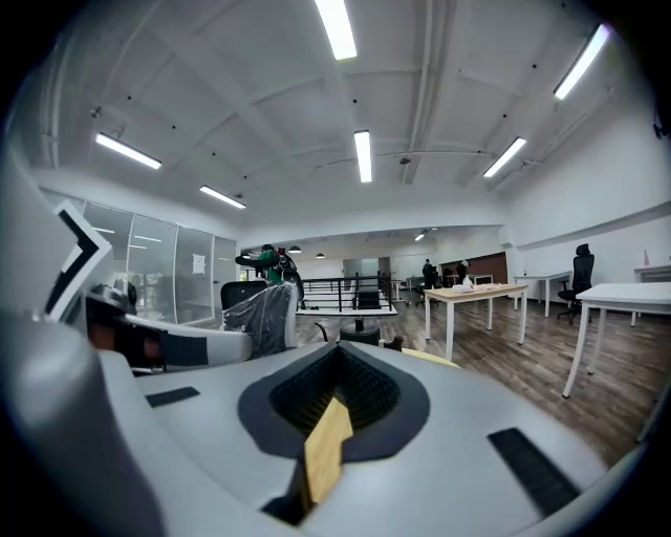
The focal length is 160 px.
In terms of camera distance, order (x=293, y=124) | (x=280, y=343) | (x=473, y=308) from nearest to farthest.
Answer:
(x=280, y=343)
(x=293, y=124)
(x=473, y=308)

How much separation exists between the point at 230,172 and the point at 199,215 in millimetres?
1590

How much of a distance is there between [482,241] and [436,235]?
5.227ft

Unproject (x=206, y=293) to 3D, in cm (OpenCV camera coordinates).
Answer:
(-367.8, 80.4, 364.3)

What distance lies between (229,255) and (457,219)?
273.21 inches

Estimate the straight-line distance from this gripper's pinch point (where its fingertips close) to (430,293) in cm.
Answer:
230.7

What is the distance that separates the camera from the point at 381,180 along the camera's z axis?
4.021 m

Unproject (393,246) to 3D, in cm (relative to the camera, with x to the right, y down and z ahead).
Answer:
(202.8, -63.2, 554.4)

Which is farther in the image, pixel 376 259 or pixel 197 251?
pixel 376 259

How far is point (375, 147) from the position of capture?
288.9 centimetres

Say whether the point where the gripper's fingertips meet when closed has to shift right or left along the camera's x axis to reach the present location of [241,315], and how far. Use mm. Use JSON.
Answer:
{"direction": "left", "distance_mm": 660}

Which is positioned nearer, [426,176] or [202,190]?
[202,190]

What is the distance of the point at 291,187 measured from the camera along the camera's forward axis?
424.9cm

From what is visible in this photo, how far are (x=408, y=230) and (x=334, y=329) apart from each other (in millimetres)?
3094

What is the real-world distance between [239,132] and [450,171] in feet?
15.884

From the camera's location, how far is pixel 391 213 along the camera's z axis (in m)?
3.997

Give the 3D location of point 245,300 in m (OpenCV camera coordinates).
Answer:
(-0.659, 0.259, 1.029)

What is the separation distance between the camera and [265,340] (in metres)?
0.947

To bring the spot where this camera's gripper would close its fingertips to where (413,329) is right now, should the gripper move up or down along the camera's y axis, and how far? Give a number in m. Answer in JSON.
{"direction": "down", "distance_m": 1.132}

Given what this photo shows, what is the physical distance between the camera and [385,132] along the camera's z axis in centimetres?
247.7

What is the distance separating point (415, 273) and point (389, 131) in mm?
4443

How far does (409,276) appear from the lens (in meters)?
5.363

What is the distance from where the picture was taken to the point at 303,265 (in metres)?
6.300

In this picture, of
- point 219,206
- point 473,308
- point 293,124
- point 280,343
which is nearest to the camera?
point 280,343

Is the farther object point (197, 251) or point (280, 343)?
point (197, 251)

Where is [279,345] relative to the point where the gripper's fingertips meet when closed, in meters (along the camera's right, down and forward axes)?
(-0.381, 0.487, 0.845)

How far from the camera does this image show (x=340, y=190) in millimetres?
4291
